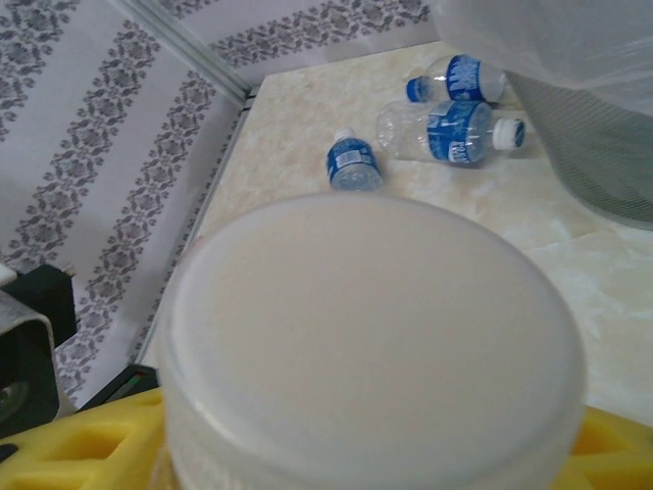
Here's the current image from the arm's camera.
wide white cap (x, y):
(368, 326)
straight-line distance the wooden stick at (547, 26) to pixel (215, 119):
Can't see any wooden stick.
